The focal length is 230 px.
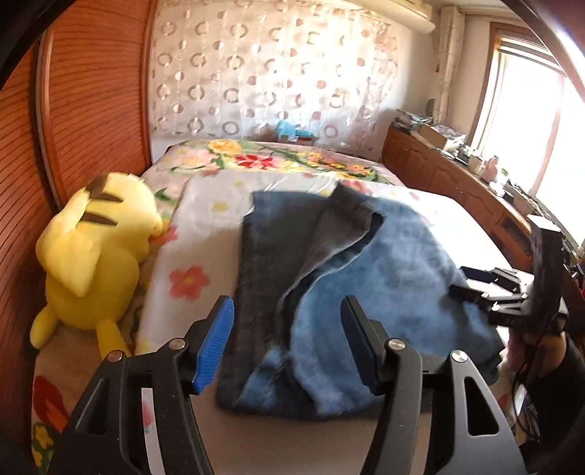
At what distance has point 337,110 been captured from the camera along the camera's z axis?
175.5cm

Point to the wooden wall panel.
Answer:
(91, 110)

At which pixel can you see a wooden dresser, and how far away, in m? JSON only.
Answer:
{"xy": [457, 183], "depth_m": 1.221}

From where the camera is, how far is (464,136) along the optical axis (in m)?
1.334

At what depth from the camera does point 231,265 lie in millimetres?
224

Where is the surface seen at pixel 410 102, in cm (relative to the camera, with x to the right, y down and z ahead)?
(126.4, -145.5, 170.9)

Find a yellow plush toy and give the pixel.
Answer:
(91, 263)

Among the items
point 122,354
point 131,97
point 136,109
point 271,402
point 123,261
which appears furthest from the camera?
point 136,109

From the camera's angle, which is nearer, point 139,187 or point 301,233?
point 301,233

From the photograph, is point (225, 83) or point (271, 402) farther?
point (225, 83)

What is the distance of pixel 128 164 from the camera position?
77.1 cm

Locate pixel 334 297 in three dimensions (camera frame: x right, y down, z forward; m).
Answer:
(0.039, 0.043, 0.179)

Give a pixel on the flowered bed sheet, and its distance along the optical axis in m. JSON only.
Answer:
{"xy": [205, 205], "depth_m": 0.293}

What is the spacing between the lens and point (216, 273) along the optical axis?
0.703 feet

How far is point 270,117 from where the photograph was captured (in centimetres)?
176.0

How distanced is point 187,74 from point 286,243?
6.525ft

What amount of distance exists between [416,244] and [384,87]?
2.129 metres

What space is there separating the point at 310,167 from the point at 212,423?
3.786 ft

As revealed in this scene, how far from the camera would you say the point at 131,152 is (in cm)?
77.6

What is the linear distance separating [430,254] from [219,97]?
196.5 centimetres

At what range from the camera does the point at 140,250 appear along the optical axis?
441mm
